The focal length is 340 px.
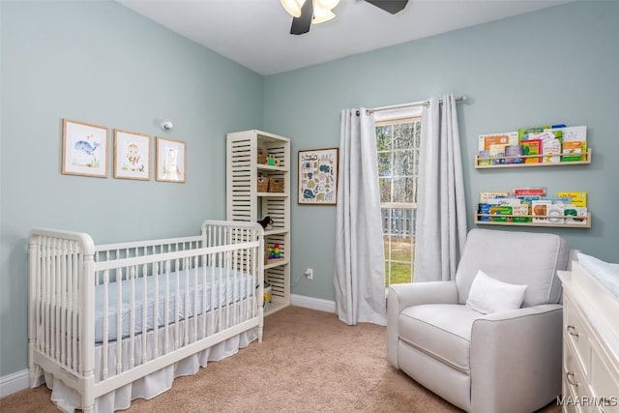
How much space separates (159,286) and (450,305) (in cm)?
193

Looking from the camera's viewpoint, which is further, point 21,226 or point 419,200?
point 419,200

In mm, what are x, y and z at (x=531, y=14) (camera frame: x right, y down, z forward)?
(1682, -1451, 2613)

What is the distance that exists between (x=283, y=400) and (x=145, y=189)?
185 centimetres

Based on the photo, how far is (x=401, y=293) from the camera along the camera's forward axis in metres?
2.26

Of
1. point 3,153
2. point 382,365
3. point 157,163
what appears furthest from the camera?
point 157,163

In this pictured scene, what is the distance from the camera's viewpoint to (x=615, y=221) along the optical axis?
2346mm

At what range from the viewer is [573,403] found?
1.51 m

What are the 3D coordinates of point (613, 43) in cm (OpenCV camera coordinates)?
(208, -112, 235)

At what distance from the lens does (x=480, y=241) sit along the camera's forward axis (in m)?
2.44

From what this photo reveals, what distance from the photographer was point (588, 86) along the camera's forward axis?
7.97 ft

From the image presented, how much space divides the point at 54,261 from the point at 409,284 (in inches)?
84.7

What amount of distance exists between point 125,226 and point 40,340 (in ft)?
2.82

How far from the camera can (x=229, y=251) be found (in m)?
2.53

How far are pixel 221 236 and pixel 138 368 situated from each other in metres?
1.35

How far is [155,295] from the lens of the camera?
6.51 feet

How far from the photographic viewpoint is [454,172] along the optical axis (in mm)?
2797

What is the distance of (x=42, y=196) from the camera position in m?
2.12

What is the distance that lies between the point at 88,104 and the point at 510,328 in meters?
2.88

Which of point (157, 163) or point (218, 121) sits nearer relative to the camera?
point (157, 163)

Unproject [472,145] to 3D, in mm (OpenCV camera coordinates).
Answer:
(1336, -499, 2826)

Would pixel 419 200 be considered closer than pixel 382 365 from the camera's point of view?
No

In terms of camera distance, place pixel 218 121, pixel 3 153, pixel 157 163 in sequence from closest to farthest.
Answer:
pixel 3 153
pixel 157 163
pixel 218 121
